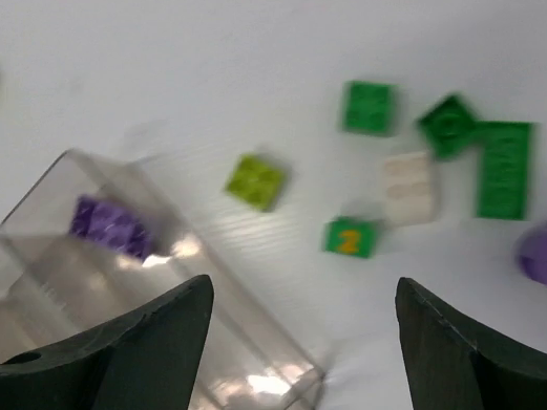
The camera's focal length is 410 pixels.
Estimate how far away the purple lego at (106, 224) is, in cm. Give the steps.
Actual size ~ 5.9 cm
Endpoints: (74, 213), (150, 239)
Size in the image = sqrt((150 - 74)**2 + (239 - 213)**2) = 80 px
Distance from the camera = focal length * actual size / size in the image = 410 * 5.9 / 80 = 30.2 cm
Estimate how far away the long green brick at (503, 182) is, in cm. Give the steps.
Actual size ~ 6.3 cm
Endpoints: (502, 218), (506, 123)
Size in the image = sqrt((506 - 502)**2 + (218 - 123)**2) = 95 px
Distance from the camera = focal length * actual size / size in the image = 410 * 6.3 / 95 = 27.2 cm
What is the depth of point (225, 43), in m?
0.301
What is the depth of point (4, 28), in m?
0.324
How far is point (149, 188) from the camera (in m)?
0.312
